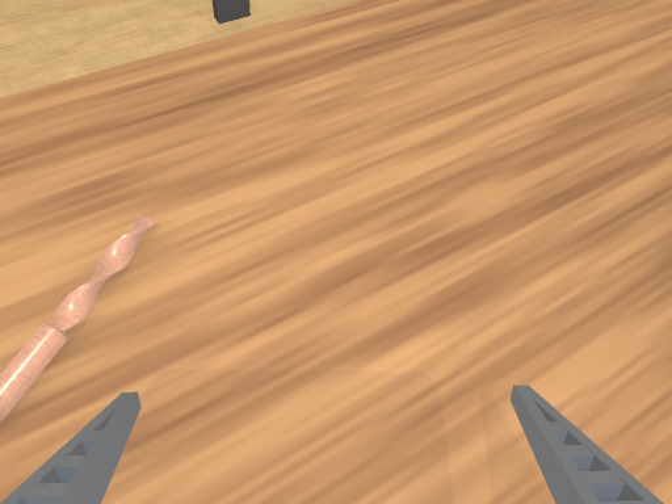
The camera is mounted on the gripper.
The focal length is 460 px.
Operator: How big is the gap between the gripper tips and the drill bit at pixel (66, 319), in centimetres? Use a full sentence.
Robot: The drill bit at pixel (66, 319) is located 6.6 centimetres from the end effector's fingertips.
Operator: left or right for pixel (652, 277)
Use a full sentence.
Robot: To center on pixel (652, 277), the arm must translate right.
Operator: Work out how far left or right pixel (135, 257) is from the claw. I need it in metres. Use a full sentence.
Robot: The sideways correction needed to align the end effector with pixel (135, 257) is 0.052 metres left.
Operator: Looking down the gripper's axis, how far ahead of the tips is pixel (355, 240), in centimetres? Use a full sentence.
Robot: In the gripper's forward direction, the gap from the tips to pixel (355, 240) measures 4.8 centimetres.
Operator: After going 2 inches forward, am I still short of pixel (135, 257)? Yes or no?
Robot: No.
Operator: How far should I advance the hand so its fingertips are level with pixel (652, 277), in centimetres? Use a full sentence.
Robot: Along the gripper's pointing direction, pixel (652, 277) lies ahead of the fingertips by 4.6 centimetres.
